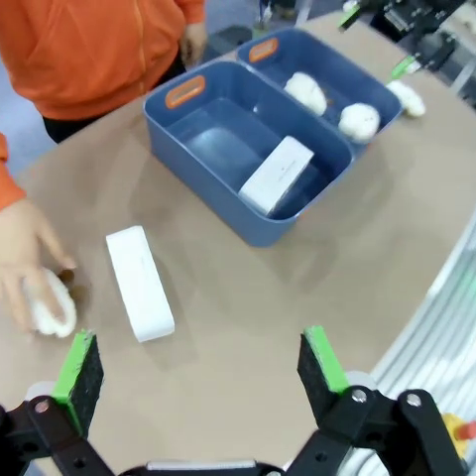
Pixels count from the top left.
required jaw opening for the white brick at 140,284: 4.8 cm.
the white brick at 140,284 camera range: 40.9 cm.
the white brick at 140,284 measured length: 13.6 cm.
